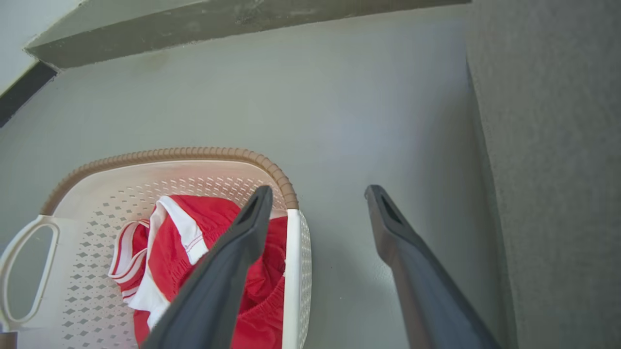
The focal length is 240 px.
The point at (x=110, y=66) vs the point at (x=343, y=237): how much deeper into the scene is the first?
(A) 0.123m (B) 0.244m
B

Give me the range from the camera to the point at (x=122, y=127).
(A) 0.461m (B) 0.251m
A

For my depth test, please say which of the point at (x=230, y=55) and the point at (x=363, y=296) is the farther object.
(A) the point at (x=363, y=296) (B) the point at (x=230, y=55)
B

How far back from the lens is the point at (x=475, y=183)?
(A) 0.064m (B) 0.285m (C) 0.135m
B

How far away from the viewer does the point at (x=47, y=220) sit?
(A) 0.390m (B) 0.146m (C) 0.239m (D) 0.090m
C

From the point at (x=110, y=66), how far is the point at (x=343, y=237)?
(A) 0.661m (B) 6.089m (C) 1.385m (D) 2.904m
A

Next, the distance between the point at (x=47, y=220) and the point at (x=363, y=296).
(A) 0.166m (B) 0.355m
B

